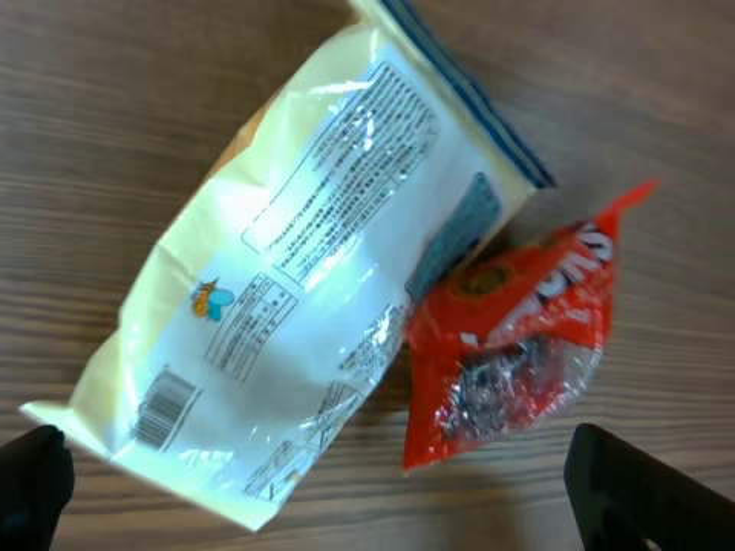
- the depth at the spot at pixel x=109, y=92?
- 16.7 cm
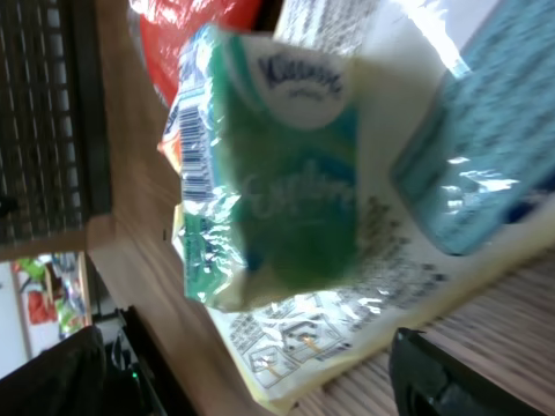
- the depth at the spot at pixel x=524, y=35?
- 8.2 cm
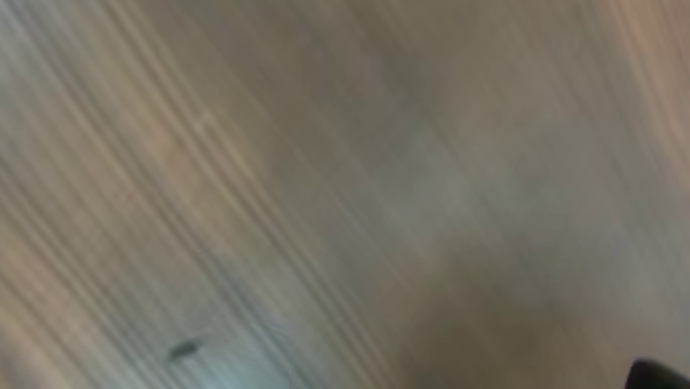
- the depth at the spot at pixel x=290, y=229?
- 23.3 cm
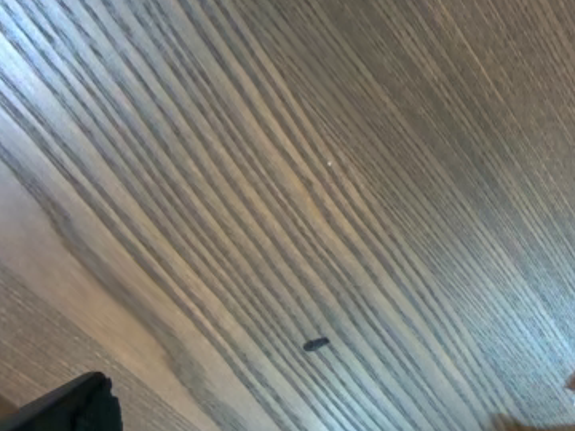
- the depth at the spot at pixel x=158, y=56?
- 20.1 cm
